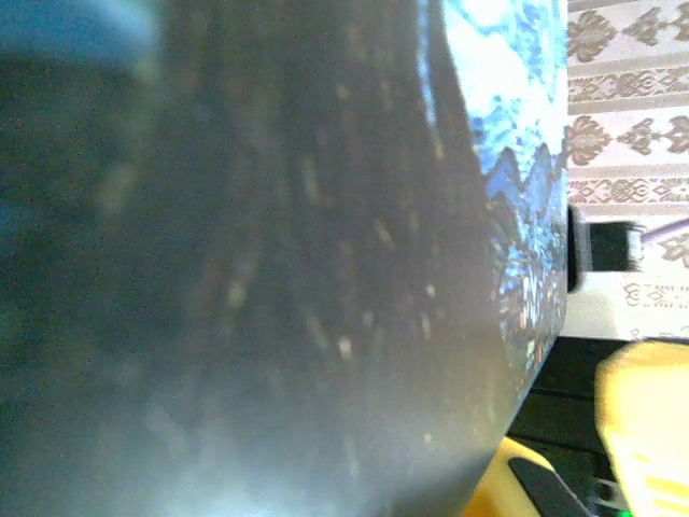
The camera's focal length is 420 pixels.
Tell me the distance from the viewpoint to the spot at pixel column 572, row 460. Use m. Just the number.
0.160
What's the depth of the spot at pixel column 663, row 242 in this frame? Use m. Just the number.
0.552
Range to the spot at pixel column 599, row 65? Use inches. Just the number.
22.4
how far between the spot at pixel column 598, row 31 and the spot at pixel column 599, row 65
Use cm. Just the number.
4.5
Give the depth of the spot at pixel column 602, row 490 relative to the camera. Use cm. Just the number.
15.5
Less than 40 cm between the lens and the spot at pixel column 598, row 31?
no
